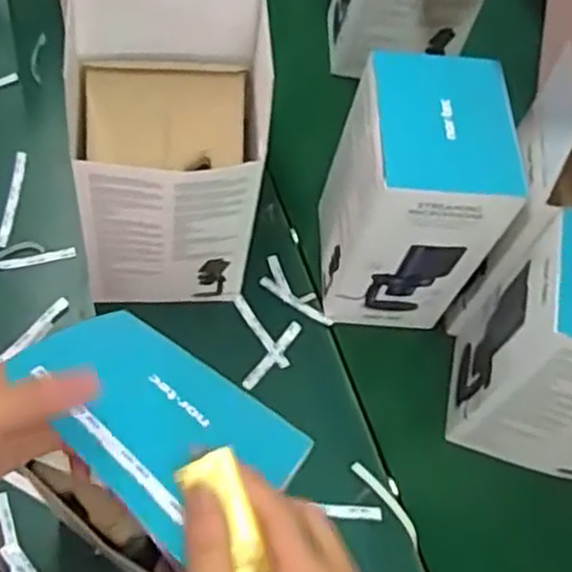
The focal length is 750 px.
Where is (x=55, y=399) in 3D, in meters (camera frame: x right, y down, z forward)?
(-0.106, 0.052, 0.332)

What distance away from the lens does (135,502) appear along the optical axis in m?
0.353

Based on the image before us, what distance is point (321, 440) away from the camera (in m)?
0.716

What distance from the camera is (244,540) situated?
35.2 cm

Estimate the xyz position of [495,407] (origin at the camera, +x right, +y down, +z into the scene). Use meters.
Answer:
(0.173, 0.102, 0.654)

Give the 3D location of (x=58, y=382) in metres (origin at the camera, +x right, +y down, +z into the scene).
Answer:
(-0.105, 0.044, 0.333)

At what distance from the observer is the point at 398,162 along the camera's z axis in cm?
59.2

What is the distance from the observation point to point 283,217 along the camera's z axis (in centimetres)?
83.7

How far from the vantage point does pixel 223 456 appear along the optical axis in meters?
0.353

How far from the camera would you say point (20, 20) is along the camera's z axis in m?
0.988

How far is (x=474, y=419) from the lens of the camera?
0.687 meters

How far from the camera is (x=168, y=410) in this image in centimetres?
41.6
